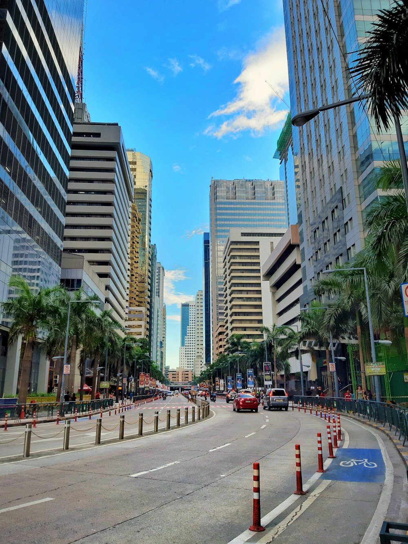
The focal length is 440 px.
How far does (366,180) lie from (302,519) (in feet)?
156

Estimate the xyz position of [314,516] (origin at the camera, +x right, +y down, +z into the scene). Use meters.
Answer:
(1.78, 3.94, 7.04)

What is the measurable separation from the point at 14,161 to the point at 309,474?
4104 cm

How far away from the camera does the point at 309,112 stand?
366 inches

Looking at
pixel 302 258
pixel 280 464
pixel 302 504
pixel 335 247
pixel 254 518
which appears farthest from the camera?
pixel 302 258

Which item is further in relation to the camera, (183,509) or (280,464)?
(280,464)

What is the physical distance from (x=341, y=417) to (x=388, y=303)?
339 inches

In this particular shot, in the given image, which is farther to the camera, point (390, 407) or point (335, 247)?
point (335, 247)

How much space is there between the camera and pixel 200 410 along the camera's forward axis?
36.5m

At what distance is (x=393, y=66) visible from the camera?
7.87m

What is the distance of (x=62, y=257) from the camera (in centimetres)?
7619

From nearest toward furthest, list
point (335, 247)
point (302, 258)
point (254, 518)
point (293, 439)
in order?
point (254, 518), point (293, 439), point (335, 247), point (302, 258)

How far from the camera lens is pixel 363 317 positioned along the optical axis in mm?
34500

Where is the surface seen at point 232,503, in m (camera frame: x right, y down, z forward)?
(0.51, 4.14, 7.80)

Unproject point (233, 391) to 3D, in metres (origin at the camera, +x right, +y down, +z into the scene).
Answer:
(4.79, 19.36, 70.62)

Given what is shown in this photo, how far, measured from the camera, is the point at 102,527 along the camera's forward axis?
6383 mm

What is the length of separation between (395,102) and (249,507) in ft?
26.4

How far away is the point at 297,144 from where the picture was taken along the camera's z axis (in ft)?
259

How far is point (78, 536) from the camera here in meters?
6.00

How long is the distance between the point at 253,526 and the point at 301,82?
3129 inches

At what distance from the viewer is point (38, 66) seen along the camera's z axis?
49.0 metres

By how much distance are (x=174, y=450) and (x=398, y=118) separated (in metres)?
12.1

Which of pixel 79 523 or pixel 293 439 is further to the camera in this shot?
pixel 293 439
